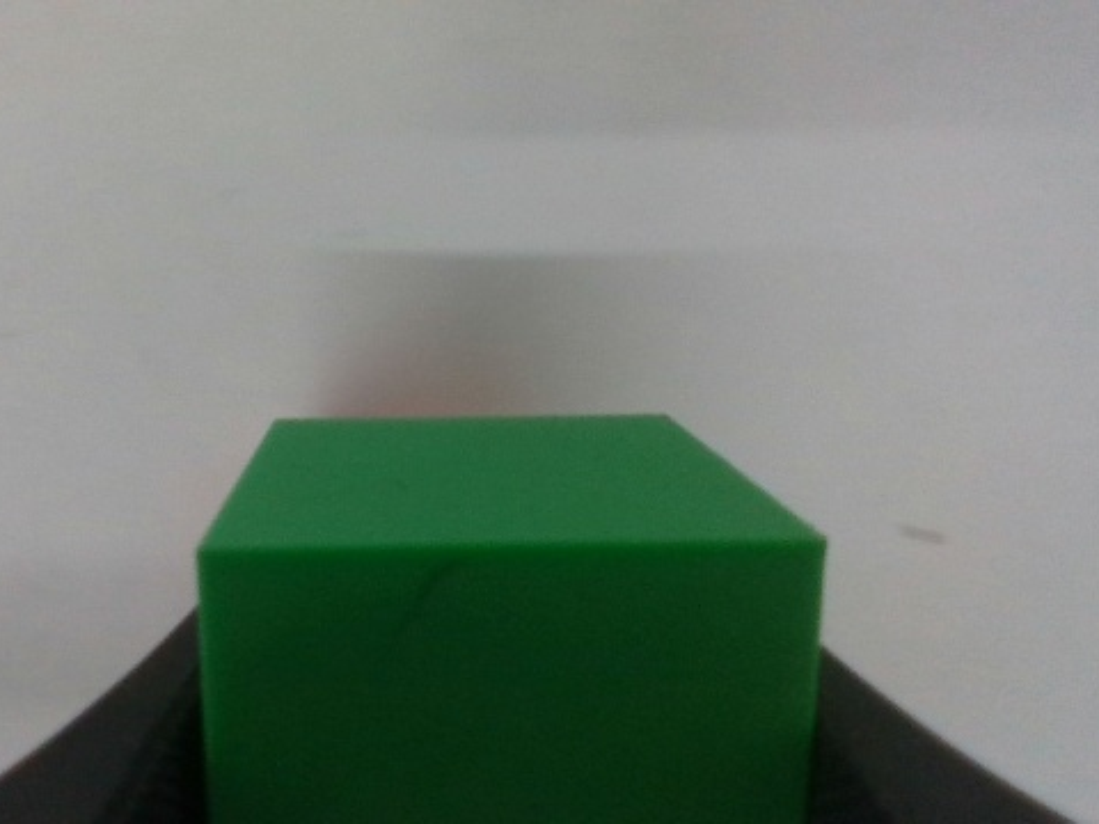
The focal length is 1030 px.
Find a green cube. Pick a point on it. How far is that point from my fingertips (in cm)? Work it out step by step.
Where the fingertips would meet: pixel (472, 696), depth ≈ 11.9 cm
Green cube: pixel (511, 591), depth ≈ 9.0 cm
Forward = object depth - fingertip depth = 9.0 - 11.9 = -2.9 cm
Right of the fingertips ≈ 0.2 cm
Down from the fingertips ≈ -1.7 cm
Distance = √(forward² + right² + down²) = √((-2.9)² + 0.2² + (-1.7)²) = 3.4 cm
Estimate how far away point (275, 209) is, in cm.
24.8
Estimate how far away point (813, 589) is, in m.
0.095
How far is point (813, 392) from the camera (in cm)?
24.8
